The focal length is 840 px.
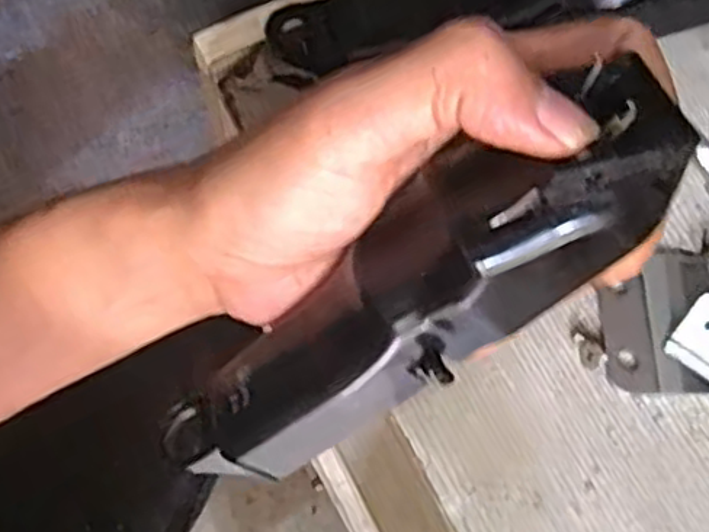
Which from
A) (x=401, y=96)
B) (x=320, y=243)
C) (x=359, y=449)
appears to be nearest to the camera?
(x=401, y=96)

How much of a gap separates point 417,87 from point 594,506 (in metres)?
0.144

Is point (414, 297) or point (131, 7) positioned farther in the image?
point (131, 7)

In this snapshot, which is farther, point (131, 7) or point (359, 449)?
point (359, 449)

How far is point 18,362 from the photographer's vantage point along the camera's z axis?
0.963ft

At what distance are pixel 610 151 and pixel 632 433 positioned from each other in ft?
0.370

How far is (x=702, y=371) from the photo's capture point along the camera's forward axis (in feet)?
0.873

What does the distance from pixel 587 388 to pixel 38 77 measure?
0.356 m

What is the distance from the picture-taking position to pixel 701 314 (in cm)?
26.3

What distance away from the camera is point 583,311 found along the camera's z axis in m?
0.276

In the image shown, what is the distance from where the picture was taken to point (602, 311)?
27.6cm

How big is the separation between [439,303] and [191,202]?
7.1 cm

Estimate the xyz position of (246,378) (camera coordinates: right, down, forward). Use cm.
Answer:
(-3.3, 3.4, 25.3)

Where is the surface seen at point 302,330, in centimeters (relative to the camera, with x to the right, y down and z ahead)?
(-1.5, 1.9, 24.3)

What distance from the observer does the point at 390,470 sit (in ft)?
1.740

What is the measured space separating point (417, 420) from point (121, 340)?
0.106m

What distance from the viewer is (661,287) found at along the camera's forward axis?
0.903ft

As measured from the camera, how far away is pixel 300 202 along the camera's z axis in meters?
0.202

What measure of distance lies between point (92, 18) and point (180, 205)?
27.3cm

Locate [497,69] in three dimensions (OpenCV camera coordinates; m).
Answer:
(0.031, -0.043, 0.183)

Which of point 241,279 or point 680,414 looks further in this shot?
point 680,414

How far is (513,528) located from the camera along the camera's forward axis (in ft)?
0.834

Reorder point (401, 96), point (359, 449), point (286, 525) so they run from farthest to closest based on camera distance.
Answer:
1. point (286, 525)
2. point (359, 449)
3. point (401, 96)
